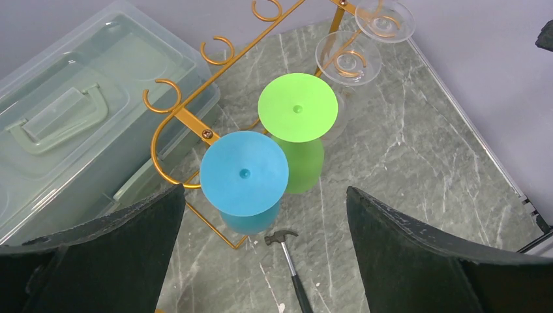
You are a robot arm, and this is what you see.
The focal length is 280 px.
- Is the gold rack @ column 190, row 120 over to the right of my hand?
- No.
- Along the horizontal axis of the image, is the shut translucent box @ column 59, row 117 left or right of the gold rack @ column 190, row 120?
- Left.
